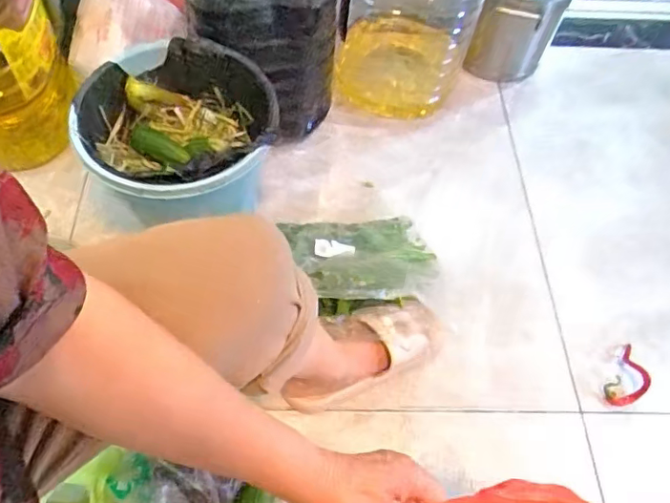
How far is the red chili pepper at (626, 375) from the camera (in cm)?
79.4
